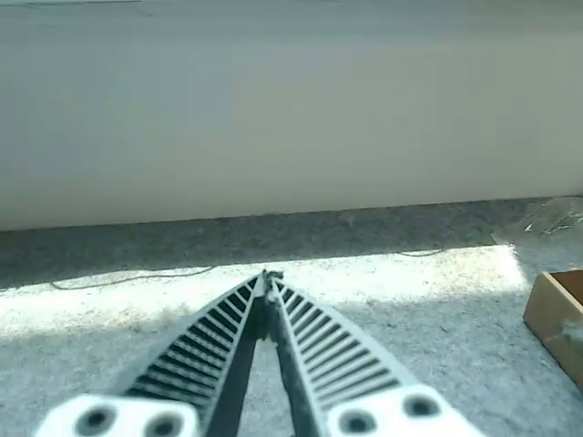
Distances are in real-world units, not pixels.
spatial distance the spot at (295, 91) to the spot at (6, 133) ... 31.0 centimeters.
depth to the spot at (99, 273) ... 41.0 centimeters.
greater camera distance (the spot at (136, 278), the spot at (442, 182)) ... The spot at (442, 182).
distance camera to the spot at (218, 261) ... 42.4 centimeters.
